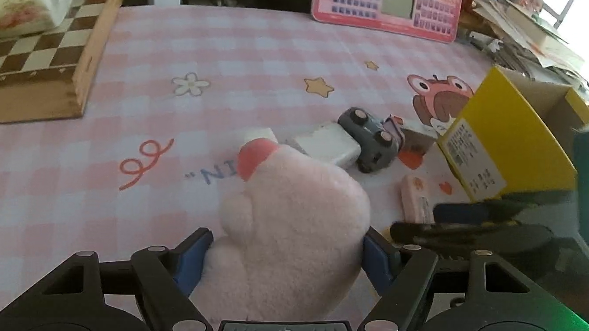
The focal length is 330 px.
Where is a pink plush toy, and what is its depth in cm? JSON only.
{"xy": [286, 261], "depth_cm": 11.9}
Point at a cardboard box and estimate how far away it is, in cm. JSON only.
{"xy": [510, 140], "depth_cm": 25.8}
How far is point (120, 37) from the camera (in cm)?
35.2
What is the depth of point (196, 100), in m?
0.310
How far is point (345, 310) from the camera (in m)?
0.211
